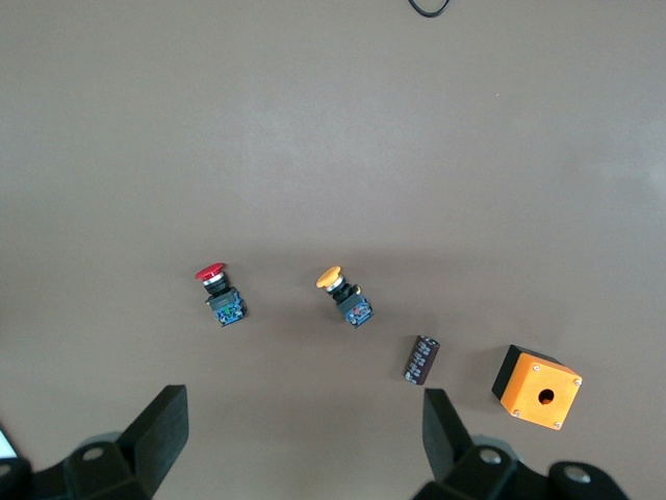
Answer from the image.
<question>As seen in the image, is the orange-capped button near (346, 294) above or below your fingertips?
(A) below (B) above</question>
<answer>B</answer>
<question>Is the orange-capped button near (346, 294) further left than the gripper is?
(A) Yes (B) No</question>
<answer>B</answer>
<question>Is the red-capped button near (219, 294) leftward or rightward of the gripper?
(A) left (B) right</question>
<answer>A</answer>
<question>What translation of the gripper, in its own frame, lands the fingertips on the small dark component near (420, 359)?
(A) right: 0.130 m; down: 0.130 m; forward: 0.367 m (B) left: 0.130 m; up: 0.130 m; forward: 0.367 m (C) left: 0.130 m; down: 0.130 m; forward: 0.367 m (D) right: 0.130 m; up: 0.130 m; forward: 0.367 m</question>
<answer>A</answer>
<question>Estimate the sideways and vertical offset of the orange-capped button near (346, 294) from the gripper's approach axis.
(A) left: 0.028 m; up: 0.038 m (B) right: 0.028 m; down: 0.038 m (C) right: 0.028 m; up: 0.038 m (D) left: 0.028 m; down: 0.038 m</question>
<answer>B</answer>
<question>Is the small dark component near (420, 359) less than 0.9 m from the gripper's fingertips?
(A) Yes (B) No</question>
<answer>A</answer>
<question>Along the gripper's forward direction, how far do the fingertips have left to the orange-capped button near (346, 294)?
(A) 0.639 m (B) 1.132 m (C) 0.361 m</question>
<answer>C</answer>
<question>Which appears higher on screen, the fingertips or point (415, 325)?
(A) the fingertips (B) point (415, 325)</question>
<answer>B</answer>
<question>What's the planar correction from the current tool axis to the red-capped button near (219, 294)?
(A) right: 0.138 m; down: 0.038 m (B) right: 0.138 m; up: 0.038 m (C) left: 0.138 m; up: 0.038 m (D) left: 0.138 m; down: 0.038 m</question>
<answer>D</answer>
